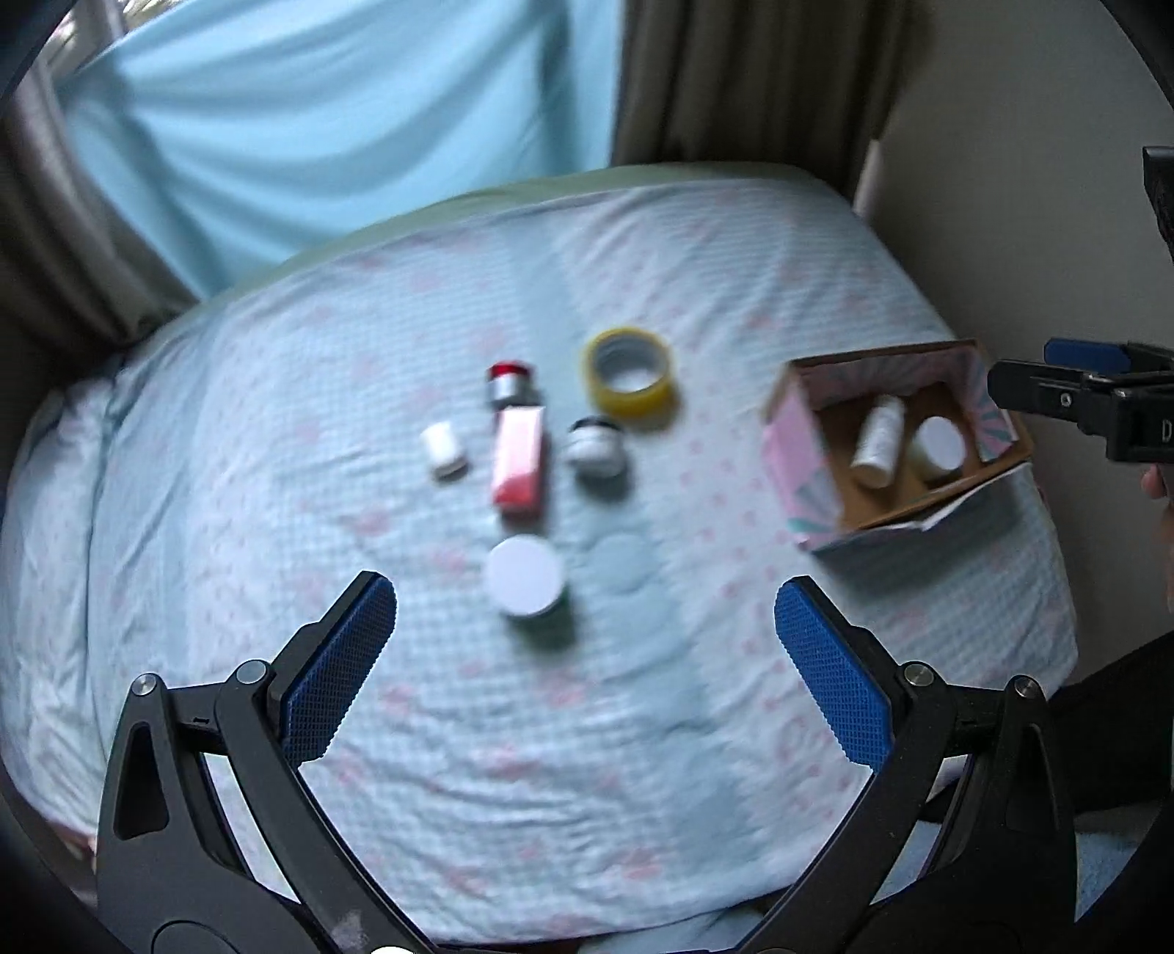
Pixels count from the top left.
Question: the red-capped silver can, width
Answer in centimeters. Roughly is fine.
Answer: 5 cm

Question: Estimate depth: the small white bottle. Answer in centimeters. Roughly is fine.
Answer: 46 cm

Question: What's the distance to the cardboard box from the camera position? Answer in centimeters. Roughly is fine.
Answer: 39 cm

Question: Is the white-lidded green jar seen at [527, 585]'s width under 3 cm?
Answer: nope

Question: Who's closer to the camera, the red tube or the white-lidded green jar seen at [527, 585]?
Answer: the white-lidded green jar

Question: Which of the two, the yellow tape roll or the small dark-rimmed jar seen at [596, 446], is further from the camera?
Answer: the yellow tape roll

